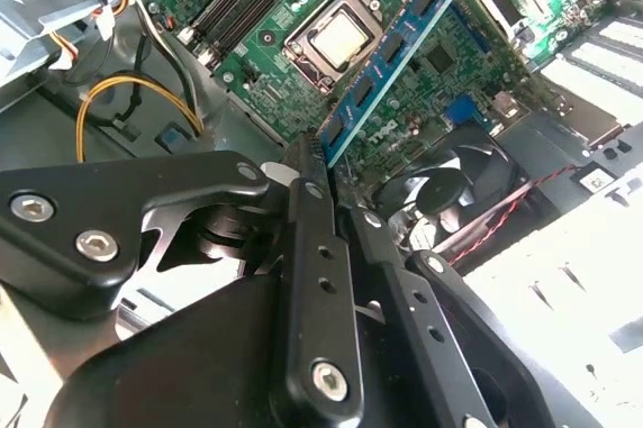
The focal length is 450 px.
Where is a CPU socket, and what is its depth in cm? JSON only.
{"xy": [342, 33], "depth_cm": 32.6}
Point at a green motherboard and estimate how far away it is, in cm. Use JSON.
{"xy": [469, 57], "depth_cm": 34.1}
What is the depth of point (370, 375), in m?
0.077
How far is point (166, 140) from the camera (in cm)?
38.6
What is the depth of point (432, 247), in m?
0.269
